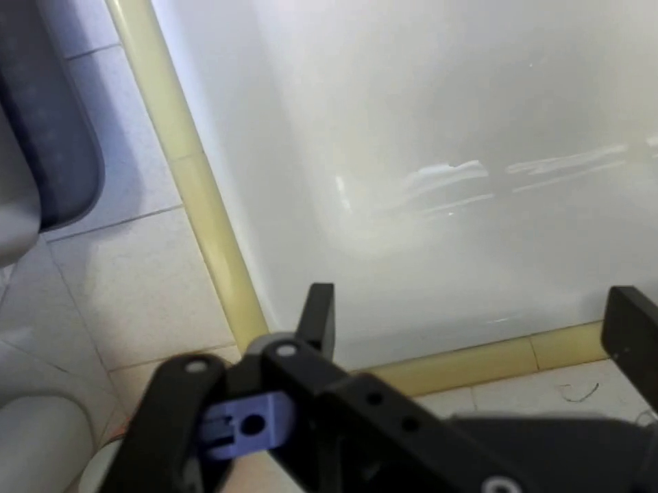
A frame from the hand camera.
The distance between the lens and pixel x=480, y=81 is 465 millimeters.
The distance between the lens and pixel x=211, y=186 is 366 millimeters.
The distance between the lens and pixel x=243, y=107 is 409 millimeters.
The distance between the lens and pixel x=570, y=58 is 448 millimeters.
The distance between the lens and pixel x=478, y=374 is 367 millimeters.
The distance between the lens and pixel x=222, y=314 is 382 millimeters.
